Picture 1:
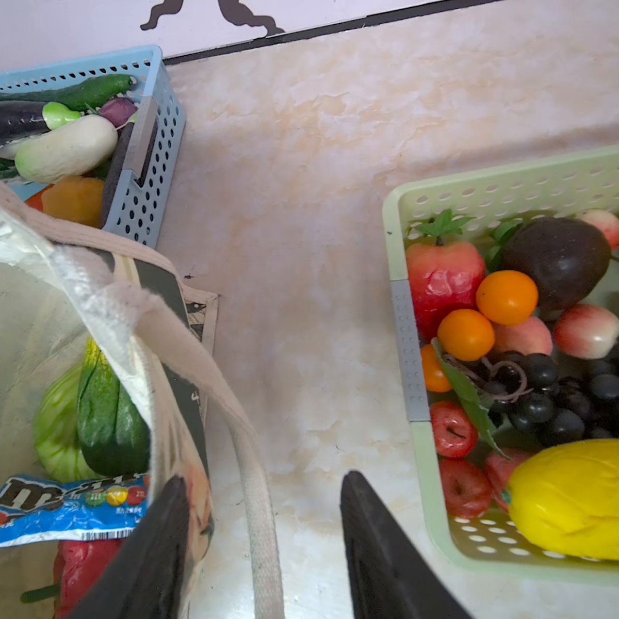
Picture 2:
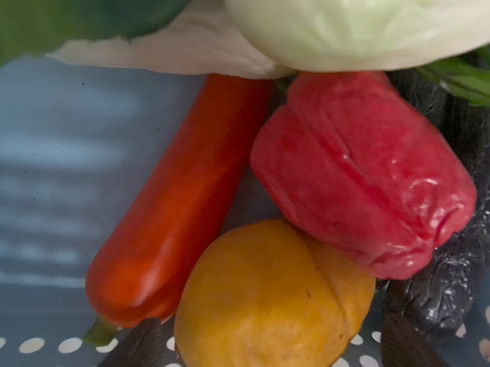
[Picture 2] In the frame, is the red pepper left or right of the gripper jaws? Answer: right
